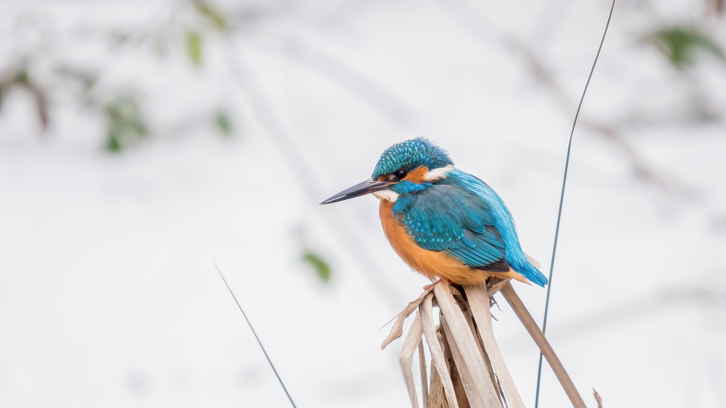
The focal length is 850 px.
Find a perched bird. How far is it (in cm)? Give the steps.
Pixel: (444, 218)
Endpoints: (377, 166), (542, 285)
Size in pixels = √((542 - 377)² + (285 - 166)²) = 203 px
True size ≈ 10.4 cm
Depth = focal length × true size / size in pixels = 850 × 10.4 / 203 = 43.5 cm
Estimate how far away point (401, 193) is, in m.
0.45
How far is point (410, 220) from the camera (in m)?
0.44
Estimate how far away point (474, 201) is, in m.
0.43
